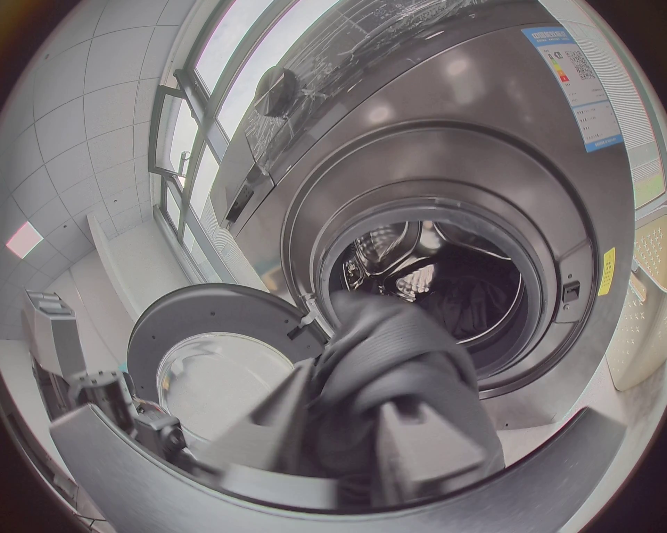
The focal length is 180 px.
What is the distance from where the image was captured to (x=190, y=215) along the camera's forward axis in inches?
82.36

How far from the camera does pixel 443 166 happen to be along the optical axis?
0.418 ft

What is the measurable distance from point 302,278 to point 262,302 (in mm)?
81

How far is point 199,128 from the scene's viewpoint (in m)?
1.075

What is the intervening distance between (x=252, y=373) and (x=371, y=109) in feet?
1.227

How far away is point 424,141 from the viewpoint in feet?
0.400

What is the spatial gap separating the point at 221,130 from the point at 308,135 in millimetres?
1718

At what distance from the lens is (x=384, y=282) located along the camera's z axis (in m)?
0.593

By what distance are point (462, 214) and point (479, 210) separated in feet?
0.052

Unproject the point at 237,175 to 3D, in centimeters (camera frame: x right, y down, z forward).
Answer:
(-14.7, -13.9, 23.7)

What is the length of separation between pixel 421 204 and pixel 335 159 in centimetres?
9.6

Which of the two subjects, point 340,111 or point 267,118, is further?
point 267,118

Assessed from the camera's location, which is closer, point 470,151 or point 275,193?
point 470,151

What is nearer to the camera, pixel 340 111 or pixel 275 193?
pixel 340 111

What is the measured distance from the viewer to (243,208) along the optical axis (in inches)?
11.17

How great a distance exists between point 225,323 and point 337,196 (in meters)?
0.267

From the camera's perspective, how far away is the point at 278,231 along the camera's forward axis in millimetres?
271

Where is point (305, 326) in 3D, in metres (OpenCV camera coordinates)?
(-0.053, 0.112, 0.321)

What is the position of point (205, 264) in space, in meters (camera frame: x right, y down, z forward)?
(-2.275, -0.031, 2.778)

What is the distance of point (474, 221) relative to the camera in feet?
0.435

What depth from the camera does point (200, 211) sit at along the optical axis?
6.504ft

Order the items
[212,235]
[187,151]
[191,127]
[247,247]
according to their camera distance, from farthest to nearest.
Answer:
[212,235] > [187,151] > [191,127] > [247,247]

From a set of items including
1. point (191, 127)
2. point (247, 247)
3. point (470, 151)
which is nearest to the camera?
point (470, 151)
